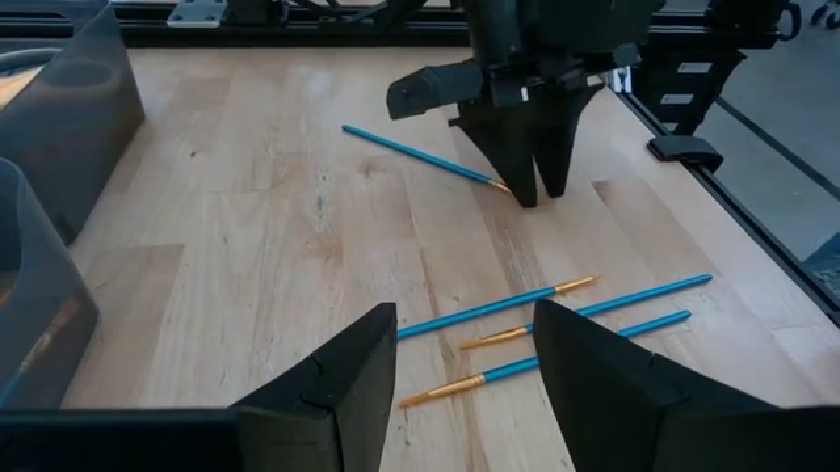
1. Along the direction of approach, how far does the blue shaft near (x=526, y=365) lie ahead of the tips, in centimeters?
The blue shaft near (x=526, y=365) is 8.2 cm ahead.
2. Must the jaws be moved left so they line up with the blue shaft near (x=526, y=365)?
nope
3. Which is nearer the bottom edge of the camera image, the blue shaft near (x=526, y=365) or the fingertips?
The blue shaft near (x=526, y=365) is closer to the bottom edge than the fingertips.
